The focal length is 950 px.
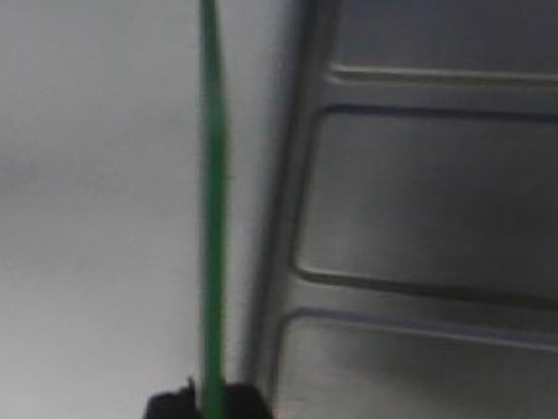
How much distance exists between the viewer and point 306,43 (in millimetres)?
210

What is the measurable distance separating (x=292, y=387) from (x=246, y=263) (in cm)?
2.8

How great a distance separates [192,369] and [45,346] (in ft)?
0.118

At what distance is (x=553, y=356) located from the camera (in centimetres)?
18.9

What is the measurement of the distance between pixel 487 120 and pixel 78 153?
0.093 meters

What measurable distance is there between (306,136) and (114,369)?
0.067m

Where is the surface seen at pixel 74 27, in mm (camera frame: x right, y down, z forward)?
(-50, -44, 228)

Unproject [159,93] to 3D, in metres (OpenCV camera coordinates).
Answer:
(-0.028, -0.027, 0.220)

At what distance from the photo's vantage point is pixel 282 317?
20.1 centimetres

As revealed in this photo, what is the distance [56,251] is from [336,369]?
71 mm

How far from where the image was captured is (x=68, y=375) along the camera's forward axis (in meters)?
0.213

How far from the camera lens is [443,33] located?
0.675 ft

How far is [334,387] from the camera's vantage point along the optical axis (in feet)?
0.647

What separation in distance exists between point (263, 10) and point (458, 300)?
0.078 meters

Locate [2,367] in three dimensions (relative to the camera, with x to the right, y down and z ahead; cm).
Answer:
(-6.4, 3.7, 21.7)

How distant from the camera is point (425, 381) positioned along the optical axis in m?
0.193

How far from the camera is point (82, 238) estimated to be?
21.8cm

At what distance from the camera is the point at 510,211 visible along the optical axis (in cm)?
19.6
